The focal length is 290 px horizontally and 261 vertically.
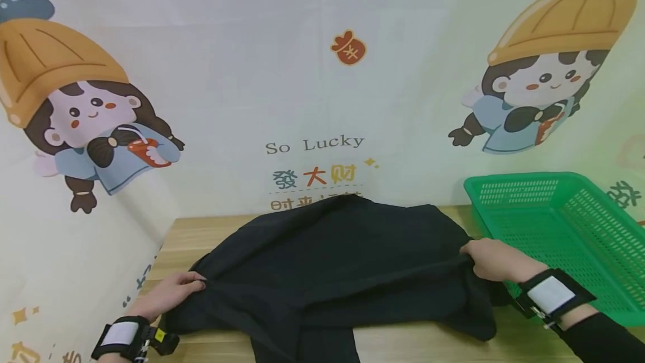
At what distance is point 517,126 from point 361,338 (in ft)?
1.74

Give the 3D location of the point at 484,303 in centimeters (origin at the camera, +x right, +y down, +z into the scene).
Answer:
(27.5, 22.9, 50.1)

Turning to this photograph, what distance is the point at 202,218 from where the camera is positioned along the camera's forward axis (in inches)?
30.69

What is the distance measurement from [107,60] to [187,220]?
448 millimetres

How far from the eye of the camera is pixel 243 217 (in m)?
0.79

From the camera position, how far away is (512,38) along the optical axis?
47.8 cm

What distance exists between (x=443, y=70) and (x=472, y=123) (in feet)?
0.46

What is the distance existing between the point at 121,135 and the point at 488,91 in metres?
0.73

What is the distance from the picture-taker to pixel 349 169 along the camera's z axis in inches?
27.55

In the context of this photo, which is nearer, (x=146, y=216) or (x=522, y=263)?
(x=522, y=263)

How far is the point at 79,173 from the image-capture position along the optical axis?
51.7 centimetres

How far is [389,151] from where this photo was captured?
25.65 inches

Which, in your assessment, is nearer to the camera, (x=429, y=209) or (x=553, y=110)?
(x=553, y=110)

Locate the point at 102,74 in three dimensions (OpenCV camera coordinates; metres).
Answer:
(-0.384, -0.207, 0.499)

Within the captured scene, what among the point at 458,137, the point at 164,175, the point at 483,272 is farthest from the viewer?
the point at 164,175

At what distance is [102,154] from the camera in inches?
22.27

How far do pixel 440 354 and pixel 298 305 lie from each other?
0.829 feet

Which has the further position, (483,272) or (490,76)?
(490,76)

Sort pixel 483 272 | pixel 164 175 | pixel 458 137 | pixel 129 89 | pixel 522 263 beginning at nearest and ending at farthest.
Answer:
pixel 522 263 < pixel 483 272 < pixel 129 89 < pixel 458 137 < pixel 164 175

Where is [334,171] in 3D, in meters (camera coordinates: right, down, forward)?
(0.029, -0.028, 0.704)

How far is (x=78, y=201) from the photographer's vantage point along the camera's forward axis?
516 mm

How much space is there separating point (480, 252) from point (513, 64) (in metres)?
0.37

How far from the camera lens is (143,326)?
0.45 meters
